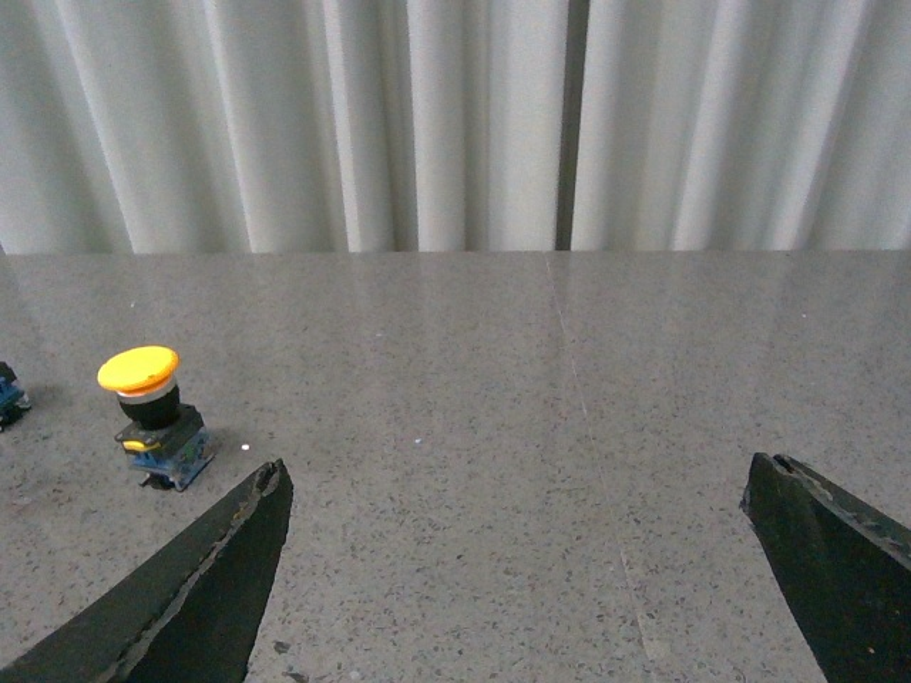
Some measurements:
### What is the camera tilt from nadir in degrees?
61

